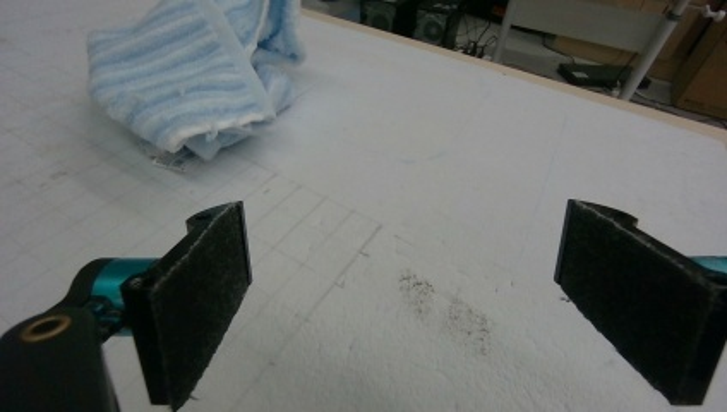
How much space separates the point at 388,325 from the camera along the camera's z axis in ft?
0.559

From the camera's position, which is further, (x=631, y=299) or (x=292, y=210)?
(x=292, y=210)

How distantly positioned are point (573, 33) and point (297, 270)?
6.116 ft

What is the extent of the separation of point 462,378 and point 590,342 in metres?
0.067

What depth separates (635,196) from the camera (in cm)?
25.2

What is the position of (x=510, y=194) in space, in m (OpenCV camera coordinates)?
(0.097, -0.007, 0.244)

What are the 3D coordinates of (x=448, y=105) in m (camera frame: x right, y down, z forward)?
(0.075, -0.087, 0.326)

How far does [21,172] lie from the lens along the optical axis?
0.225m

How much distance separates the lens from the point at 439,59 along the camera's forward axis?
399mm

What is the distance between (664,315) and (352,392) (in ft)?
0.378

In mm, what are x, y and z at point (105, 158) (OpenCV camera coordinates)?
(-166, -30, 239)

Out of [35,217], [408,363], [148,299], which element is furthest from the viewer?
[35,217]

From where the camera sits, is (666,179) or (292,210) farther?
(666,179)

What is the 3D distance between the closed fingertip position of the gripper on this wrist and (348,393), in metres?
0.078

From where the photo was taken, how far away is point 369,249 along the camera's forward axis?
0.202 metres

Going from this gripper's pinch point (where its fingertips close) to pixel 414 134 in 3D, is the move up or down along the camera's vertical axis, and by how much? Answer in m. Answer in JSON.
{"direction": "up", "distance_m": 0.061}

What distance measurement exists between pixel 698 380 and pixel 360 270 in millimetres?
143

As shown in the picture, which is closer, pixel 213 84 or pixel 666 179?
pixel 213 84

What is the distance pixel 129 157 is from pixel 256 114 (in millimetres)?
90

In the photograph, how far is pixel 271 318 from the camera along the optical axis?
0.553 feet

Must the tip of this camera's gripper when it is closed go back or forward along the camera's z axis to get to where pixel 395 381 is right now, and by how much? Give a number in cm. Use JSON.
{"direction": "forward", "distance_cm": 4.0}

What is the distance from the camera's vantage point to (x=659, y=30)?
1426 millimetres

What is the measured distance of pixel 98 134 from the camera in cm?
25.7

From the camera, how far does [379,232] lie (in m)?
0.211

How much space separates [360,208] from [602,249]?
15.4 cm

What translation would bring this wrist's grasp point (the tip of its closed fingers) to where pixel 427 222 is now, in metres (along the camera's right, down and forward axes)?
(0.029, 0.003, 0.108)

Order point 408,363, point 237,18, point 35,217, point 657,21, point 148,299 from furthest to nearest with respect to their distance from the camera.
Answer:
point 657,21
point 237,18
point 35,217
point 408,363
point 148,299
